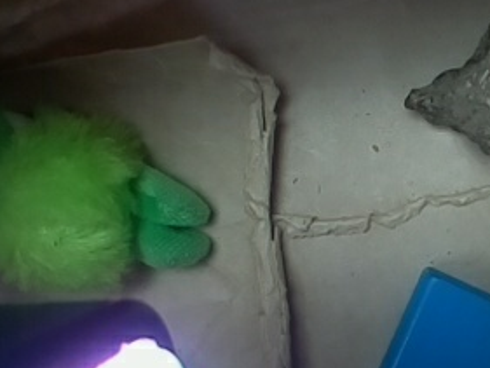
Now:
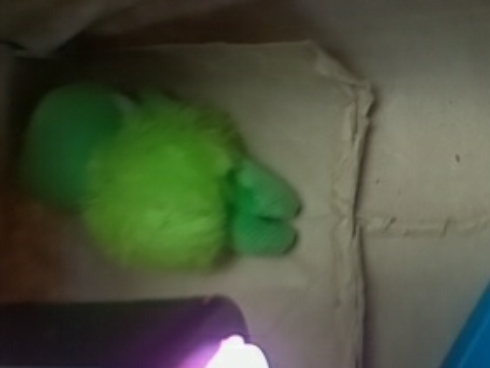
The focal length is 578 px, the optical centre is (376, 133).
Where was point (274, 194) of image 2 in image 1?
[180, 200]
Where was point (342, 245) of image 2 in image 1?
[263, 250]
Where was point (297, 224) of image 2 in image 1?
[212, 232]
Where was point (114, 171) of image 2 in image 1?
[5, 190]
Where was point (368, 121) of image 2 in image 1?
[276, 116]
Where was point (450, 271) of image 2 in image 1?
[379, 267]
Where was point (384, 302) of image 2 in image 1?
[313, 308]
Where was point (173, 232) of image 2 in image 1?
[72, 250]
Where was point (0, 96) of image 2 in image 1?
out of view
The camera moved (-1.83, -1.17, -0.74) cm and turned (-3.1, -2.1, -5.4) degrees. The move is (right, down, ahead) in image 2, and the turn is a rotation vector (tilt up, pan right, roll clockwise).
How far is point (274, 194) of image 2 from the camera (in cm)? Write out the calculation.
Same point in image 1: (180, 200)
Lens distortion: small
Without the rotation = (180, 200) rotated by (3.1, 2.1, 5.4) degrees = (200, 150)
Disparity in x = 200 − 274 = -74 px
Pixels from centre = 200 − 376 = -176 px
Depth = (focal length × move right − pixels from centre × move ahead) / disparity = (578 × (-1.83) − (-176) × (-0.74)) / (-74) = (-1057.74 − 130.24) / (-74) = -1187.98 / (-74) = 16.1 cm
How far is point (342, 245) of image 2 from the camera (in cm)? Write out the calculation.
Same point in image 1: (263, 250)
Lens distortion: small
Without the rotation = (263, 250) rotated by (3.1, 2.1, 5.4) degrees = (277, 207)
Disparity in x = 277 − 342 = -65 px
Pixels from centre = 277 − 376 = -99 px
Depth = (focal length × move right − pixels from centre × move ahead) / disparity = (578 × (-1.83) − (-99) × (-0.74)) / (-65) = (-1057.74 − 73.26) / (-65) = -1131 / (-65) = 17.4 cm
